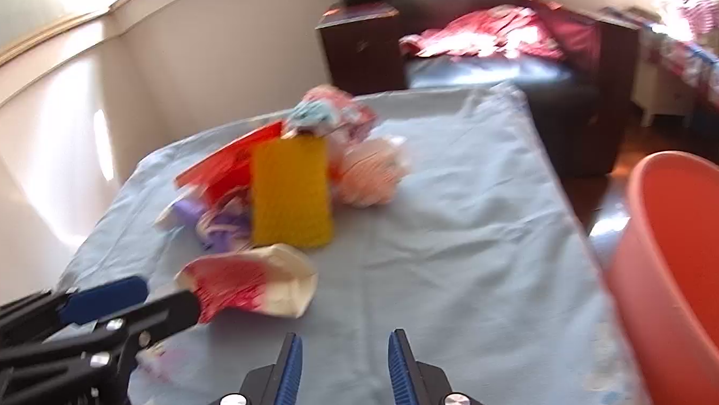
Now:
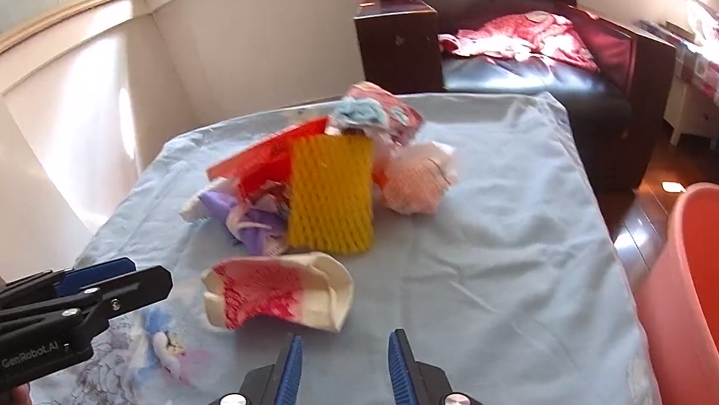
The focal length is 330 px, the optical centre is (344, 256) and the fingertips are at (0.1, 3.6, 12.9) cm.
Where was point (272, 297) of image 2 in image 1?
[239, 291]
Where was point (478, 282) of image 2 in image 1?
[435, 263]
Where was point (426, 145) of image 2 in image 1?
[375, 140]
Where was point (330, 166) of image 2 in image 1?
[287, 166]
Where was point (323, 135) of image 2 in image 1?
[279, 138]
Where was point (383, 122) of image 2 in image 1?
[332, 122]
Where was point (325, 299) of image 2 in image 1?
[286, 289]
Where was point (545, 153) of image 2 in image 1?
[500, 139]
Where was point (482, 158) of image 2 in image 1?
[439, 150]
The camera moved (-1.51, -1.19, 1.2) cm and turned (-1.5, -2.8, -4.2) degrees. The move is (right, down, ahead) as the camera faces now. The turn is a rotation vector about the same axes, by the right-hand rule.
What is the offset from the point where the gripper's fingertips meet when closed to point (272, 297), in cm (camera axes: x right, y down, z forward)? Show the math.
In image 1: (239, 291)
Lens distortion: small
Without the rotation = (239, 291) rotated by (1.5, 2.8, 4.2) degrees = (255, 275)
Shift in y = 275 - 297 = -22 px
Pixels from centre = 275 - 256 = 19 px
Depth = (focal length * move down - pixels from centre * move ahead) / shift = (330 * (-1.19) - 19 * 1.2) / (-22) = (-392.7 - 22.8) / (-22) = -415.5 / (-22) = 18.9 cm
Right of the camera = (x - centre x) * depth / focal length = (272 - 344) * 18.9 / 330 = -4.1 cm
Down from the camera = (y - centre y) * depth / focal length = (297 - 256) * 18.9 / 330 = 2.3 cm
Offset = (right, down, depth) - fingertips = (-4.1, 2.3, 18.9) - (0.1, 3.6, 12.9) = (-4.2, -1.3, 6.0) cm
Is that point where the fingertips would close? no
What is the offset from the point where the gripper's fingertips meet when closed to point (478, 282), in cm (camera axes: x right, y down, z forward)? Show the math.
In image 1: (435, 263)
Lens distortion: too large to triangulate
Depth ≈ 19.1 cm
Right of the camera ≈ 8.3 cm
Down from the camera ≈ 1.6 cm
Offset = (right, down, depth) - fingertips = (8.3, 1.6, 19.1) - (0.1, 3.6, 12.9) = (8.2, -2.0, 6.2) cm
Is that point where the fingertips would close? no
